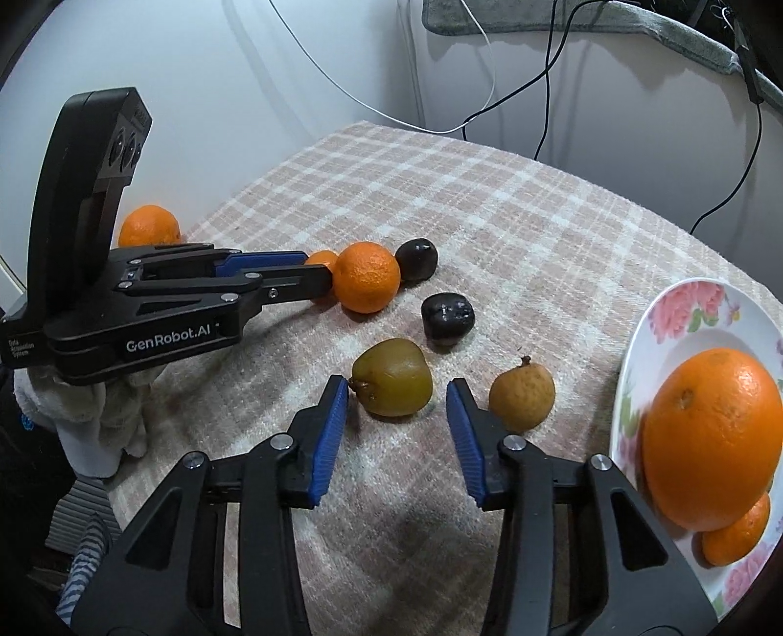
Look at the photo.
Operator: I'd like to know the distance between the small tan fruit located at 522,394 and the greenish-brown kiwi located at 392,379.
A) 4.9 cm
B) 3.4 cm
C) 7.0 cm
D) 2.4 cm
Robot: A
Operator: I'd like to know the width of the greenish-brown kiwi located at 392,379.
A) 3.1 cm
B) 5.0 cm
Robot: A
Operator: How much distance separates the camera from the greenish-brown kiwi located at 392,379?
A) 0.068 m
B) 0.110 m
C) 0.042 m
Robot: B
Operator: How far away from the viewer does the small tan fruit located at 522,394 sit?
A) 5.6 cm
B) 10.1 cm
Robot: B
